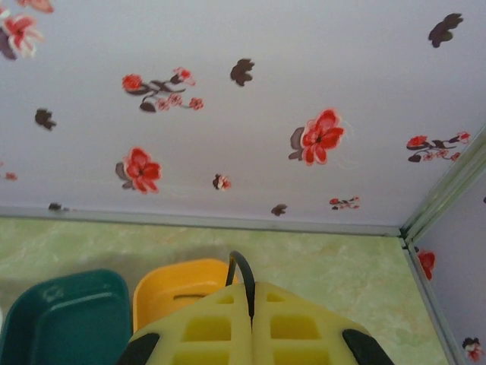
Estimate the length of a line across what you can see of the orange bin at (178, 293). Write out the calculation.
Real span ≈ 15.4 cm
Edge pixels: (132, 307), (222, 261)
Span in the image = sqrt((222 - 132)^2 + (307 - 261)^2) = 101 px
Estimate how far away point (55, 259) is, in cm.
54.6
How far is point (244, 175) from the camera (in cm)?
57.2
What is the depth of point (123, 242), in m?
0.583
